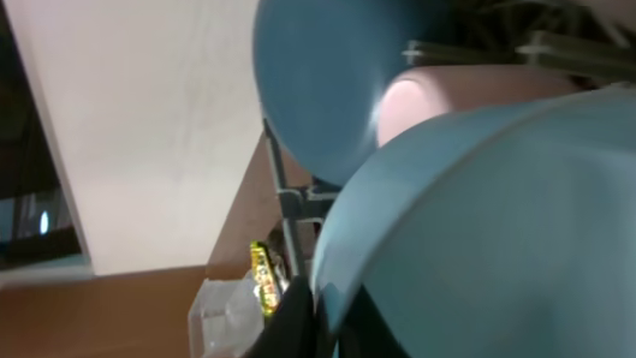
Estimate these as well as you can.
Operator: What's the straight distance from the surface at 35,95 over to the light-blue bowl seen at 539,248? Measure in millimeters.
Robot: 677 millimeters
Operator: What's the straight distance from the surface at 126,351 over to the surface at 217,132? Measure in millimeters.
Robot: 855 millimeters
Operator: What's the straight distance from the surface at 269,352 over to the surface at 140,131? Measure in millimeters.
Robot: 709 millimeters
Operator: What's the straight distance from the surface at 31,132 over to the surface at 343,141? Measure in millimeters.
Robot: 1525 millimeters
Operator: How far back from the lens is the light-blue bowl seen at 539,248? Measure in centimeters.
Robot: 13.8 centimeters
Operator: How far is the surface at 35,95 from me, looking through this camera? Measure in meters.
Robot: 0.571 meters
